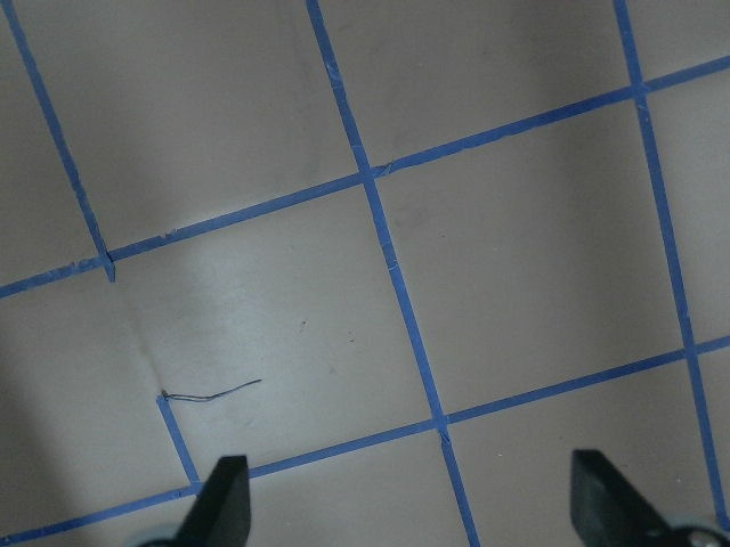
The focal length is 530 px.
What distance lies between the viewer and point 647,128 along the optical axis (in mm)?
448

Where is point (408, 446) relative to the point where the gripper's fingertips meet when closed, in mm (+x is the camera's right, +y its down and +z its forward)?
(25, 109, 347)

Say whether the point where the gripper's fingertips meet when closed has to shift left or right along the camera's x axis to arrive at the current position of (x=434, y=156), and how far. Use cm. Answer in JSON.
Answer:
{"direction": "right", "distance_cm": 4.3}

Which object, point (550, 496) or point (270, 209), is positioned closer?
point (270, 209)

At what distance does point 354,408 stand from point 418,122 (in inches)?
10.55

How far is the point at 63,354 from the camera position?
0.493 metres

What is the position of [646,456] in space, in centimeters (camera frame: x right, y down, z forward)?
(26.3, 17.9, 50.5)

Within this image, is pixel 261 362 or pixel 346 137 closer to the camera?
pixel 346 137

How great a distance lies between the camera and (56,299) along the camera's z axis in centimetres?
48.3

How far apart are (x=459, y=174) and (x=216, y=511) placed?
384mm

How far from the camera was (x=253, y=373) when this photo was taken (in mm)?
494

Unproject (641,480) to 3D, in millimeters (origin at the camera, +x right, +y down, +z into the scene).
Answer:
(262, 204, 510)

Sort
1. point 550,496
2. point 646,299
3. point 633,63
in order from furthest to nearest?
point 550,496 → point 646,299 → point 633,63

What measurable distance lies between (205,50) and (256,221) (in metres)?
0.148

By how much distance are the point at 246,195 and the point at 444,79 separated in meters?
0.196

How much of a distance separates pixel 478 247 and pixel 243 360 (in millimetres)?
240

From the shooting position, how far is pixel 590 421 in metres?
0.499

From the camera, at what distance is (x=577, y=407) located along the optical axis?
0.497 meters

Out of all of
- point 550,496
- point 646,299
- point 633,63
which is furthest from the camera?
point 550,496

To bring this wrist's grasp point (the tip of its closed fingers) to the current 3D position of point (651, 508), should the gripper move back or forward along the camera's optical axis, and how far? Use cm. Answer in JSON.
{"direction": "back", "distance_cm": 4.6}

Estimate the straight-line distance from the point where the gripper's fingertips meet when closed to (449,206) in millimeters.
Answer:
330

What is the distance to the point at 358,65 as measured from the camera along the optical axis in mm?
442

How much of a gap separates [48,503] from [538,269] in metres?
0.529

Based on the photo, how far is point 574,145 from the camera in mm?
452

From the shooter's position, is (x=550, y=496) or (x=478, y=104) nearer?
(x=478, y=104)

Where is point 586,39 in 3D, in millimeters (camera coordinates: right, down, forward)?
(178, -191, 436)

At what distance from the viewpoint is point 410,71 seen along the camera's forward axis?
0.442m
